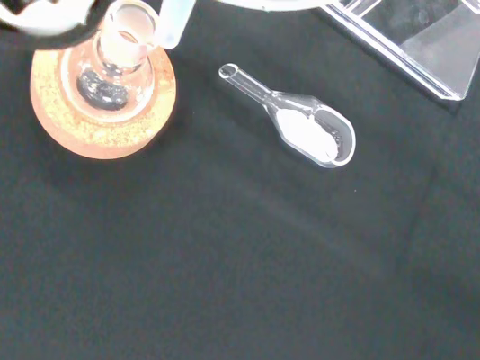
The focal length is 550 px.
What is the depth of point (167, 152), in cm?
34.4
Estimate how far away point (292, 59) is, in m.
0.388
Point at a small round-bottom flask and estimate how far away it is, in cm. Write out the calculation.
Pixel: (102, 94)
Edge pixels: (44, 128), (164, 52)
Size in the image = √((164 − 44)² + (128 − 52)²) = 142 px
True size ≈ 8.1 cm
Distance = focal length × true size / size in the image = 550 × 8.1 / 142 = 31.4 cm
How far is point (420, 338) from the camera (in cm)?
39.9
